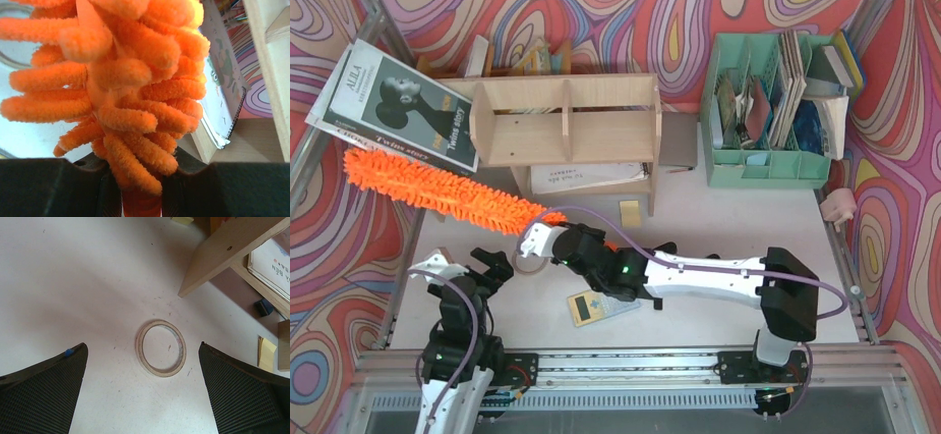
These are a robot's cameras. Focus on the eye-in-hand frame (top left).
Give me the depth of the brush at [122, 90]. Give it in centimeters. approximately 7.5 cm
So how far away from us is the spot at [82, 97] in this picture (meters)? approximately 0.077 m
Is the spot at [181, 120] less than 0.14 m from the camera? yes
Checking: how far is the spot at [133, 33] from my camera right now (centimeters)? approximately 6.7 cm
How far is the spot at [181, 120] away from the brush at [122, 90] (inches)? approximately 1.1 in
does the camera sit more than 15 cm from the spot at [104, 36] no
